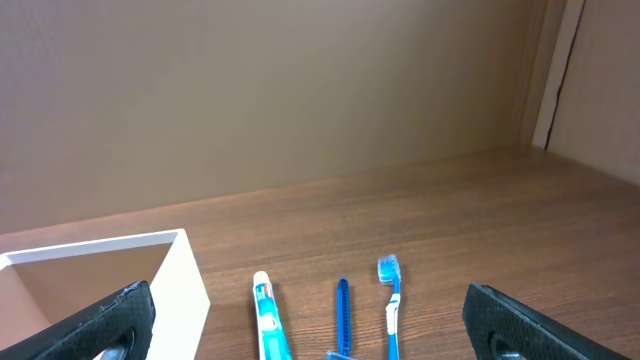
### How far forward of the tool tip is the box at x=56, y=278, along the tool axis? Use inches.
7.2 inches.

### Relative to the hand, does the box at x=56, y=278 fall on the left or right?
Left.

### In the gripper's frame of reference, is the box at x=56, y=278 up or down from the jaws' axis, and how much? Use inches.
Down 6.2 inches.

